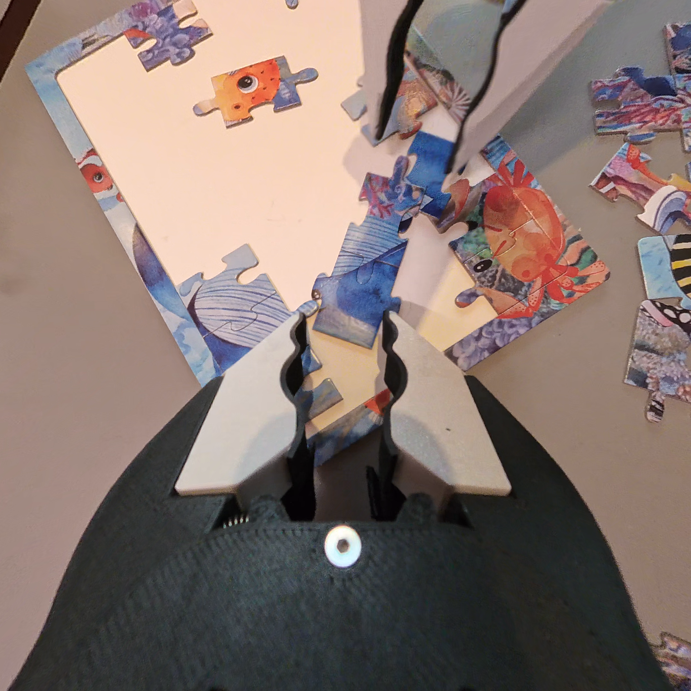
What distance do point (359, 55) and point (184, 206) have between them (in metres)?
0.141

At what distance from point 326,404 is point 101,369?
0.124 m

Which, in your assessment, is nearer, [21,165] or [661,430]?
[661,430]

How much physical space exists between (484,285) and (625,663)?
14.4cm

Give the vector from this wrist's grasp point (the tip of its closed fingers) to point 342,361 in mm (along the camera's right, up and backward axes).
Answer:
(-2, -24, -3)

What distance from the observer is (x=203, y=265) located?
6.44 inches

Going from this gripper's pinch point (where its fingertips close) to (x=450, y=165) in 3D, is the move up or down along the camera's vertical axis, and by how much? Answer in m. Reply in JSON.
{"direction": "up", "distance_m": 0.073}

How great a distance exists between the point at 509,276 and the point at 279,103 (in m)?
0.167

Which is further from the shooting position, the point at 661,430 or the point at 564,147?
the point at 564,147

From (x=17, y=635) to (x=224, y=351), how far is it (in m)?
0.169

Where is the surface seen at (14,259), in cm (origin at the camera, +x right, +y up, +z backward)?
(-19.1, 5.0, -16.7)

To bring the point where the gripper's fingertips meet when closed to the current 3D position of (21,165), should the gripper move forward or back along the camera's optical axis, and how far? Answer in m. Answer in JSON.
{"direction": "forward", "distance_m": 0.023}

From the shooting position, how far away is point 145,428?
0.502 feet

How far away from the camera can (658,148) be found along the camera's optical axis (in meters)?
0.164

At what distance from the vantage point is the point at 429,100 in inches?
6.74

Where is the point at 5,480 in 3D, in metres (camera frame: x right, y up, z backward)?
(-0.178, -0.070, -0.152)

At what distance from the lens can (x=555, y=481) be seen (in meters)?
0.063

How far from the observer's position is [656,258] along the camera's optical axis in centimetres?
15.5

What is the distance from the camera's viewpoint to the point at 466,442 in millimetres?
72

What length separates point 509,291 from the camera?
0.513 feet

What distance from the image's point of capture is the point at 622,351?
0.150 metres

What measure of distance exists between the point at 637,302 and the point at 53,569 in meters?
0.330

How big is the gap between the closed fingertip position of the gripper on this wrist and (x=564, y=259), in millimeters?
123

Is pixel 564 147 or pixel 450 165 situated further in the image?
pixel 564 147

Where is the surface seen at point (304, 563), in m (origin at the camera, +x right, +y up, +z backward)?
(-0.007, -0.035, -0.047)
